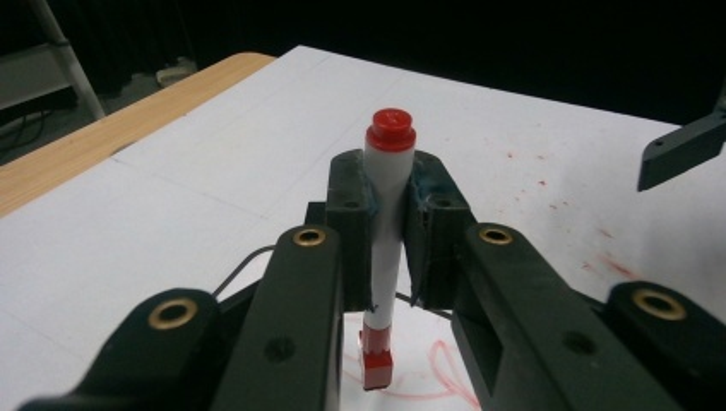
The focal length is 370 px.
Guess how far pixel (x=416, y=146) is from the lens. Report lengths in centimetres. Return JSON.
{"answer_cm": 32.5}
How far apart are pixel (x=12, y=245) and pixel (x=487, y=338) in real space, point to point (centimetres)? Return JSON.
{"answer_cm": 28.8}
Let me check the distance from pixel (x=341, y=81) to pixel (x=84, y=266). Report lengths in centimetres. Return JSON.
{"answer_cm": 29.9}
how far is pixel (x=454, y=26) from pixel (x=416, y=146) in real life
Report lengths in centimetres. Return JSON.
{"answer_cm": 41.1}
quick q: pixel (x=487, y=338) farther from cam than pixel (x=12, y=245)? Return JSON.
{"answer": false}
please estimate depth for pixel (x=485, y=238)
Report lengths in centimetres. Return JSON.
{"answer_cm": 7.6}
